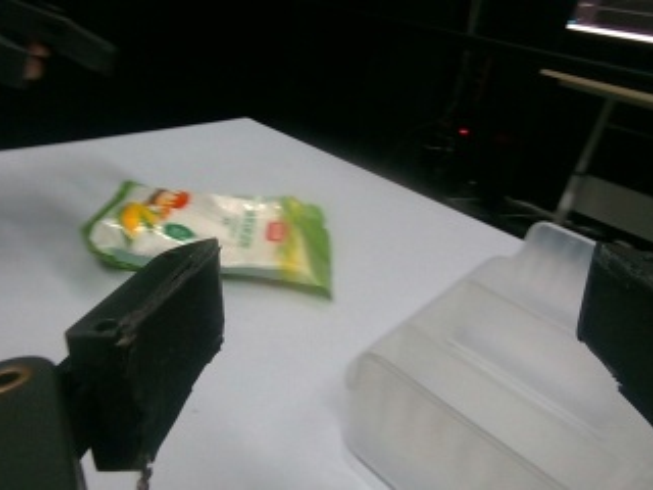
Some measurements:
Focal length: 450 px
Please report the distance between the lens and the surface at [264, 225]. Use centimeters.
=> 44.0 centimeters
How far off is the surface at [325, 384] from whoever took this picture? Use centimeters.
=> 30.3 centimeters
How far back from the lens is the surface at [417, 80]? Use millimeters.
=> 1732 millimeters
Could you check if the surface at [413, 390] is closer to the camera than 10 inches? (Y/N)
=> Y
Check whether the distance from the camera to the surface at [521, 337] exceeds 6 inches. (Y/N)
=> Y
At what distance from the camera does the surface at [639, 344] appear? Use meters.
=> 0.075 meters
